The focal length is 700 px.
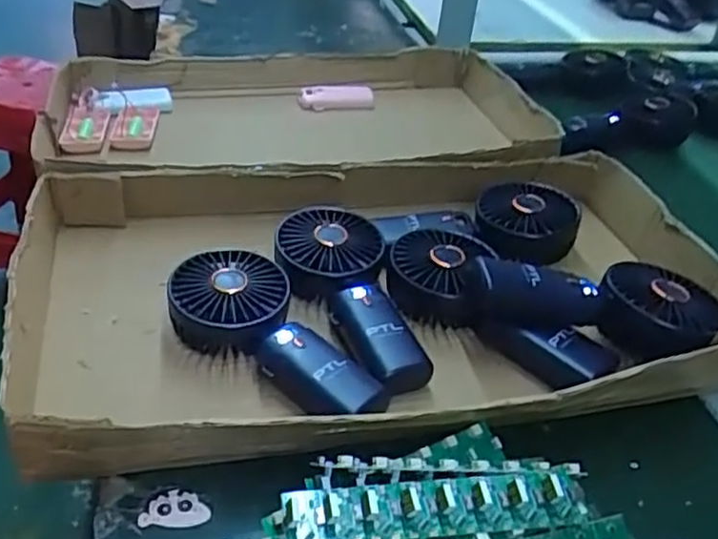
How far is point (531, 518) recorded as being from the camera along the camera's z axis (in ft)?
1.219

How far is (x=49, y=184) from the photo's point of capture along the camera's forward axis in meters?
0.560

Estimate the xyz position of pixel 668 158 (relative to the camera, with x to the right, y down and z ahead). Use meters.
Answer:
(0.366, -0.131, 0.859)

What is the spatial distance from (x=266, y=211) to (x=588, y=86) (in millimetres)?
546

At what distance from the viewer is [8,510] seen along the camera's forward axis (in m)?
1.161

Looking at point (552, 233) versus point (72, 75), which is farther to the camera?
point (72, 75)

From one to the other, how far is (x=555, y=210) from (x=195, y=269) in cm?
31.3

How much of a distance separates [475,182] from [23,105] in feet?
3.246

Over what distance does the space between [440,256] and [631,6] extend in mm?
895

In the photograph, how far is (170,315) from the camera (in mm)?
507

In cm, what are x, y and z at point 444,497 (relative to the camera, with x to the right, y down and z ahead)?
(4.4, 11.7, 36.3)

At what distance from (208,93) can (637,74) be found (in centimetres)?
56.0

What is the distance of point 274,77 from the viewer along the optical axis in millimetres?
891

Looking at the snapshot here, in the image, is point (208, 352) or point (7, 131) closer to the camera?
point (208, 352)

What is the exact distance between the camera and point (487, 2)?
1.044 m

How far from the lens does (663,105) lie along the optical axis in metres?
0.878

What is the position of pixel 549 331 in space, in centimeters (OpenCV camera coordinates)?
(13.6, 4.4, 51.2)

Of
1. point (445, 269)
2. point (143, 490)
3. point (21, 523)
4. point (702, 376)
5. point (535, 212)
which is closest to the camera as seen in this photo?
point (143, 490)

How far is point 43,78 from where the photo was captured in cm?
136.6

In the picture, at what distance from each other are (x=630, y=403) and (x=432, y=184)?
27.5cm

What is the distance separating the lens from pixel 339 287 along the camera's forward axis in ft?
1.754

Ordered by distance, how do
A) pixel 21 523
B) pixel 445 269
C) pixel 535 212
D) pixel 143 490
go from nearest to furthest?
pixel 143 490
pixel 445 269
pixel 535 212
pixel 21 523

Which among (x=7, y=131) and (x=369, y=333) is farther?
(x=7, y=131)
